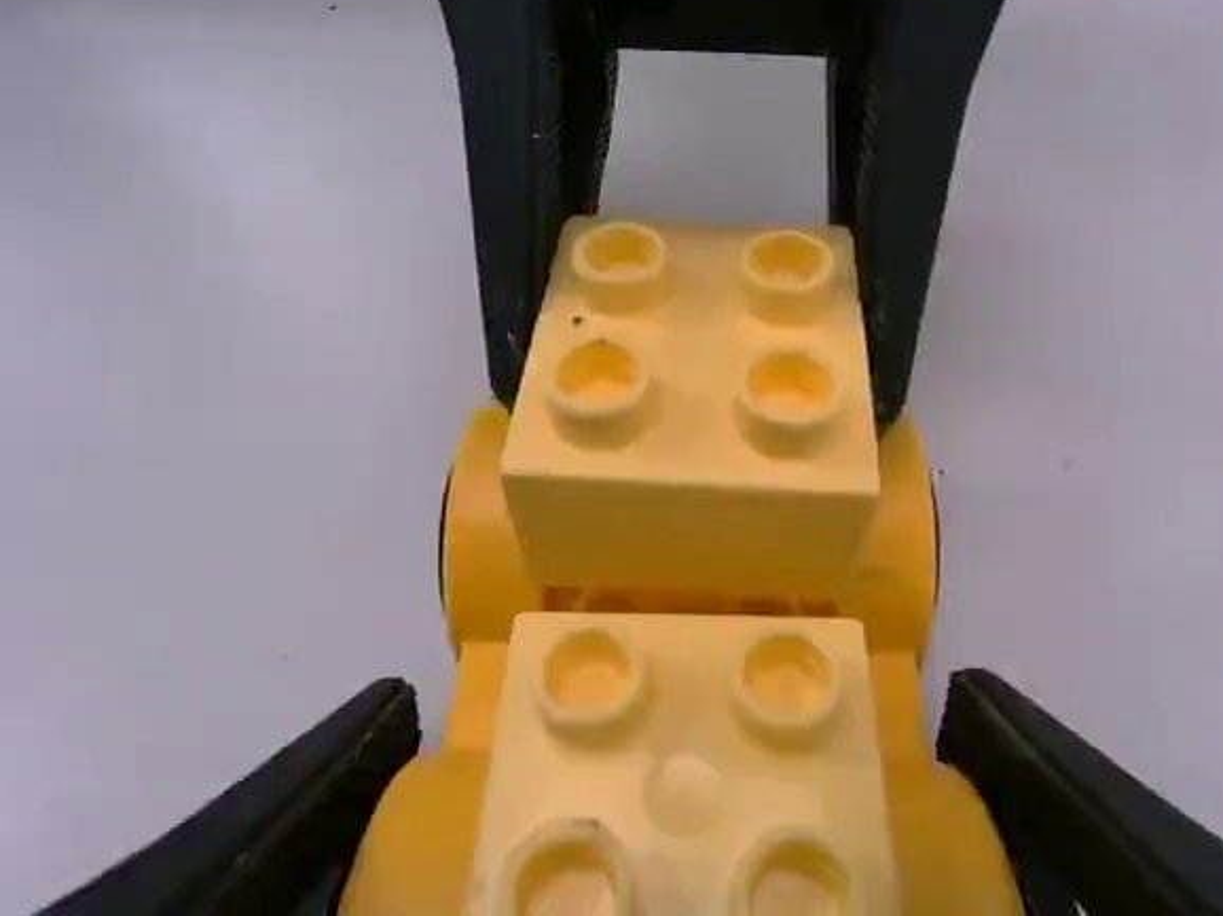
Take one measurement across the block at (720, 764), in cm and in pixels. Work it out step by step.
Real size: about 3.1 cm
Opposite edges: (491, 764), (881, 764)
Apparent size = 881 - 491 = 390 px
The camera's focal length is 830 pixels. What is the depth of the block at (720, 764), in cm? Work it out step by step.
Depth = focal length * real size / apparent size = 830 * 3.1 / 390 = 6.6 cm
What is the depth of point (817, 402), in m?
0.076
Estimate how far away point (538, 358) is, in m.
0.078
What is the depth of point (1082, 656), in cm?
11.5
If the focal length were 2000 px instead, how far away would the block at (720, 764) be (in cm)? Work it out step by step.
Depth = focal length * real size / apparent size = 2000 * 3.1 / 390 = 15.9 cm
